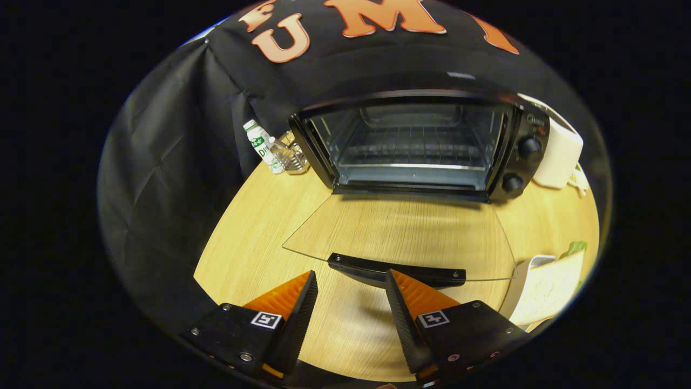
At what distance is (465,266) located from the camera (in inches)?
7.29

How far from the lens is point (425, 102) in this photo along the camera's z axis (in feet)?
0.44

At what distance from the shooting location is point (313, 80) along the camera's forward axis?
0.56m

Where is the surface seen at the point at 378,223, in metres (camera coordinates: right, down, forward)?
(0.043, 0.039, 0.275)

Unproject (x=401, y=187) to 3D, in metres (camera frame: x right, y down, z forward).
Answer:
(0.078, -0.025, 0.262)

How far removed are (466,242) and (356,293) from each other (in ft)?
0.57

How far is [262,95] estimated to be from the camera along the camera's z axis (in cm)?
68.5

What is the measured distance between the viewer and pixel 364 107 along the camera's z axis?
0.17 meters

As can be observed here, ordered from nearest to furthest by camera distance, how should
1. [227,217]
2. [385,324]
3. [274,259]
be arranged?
[385,324]
[274,259]
[227,217]

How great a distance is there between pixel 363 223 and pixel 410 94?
222 mm

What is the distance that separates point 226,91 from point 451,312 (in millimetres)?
1170

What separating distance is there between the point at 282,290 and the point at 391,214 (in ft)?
0.71

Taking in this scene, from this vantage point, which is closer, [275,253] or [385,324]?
[385,324]

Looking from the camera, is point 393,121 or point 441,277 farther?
point 393,121

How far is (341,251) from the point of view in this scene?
0.26m

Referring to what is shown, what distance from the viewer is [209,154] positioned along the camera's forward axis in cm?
62.3

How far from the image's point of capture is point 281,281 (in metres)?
0.25

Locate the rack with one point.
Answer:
[413, 146]
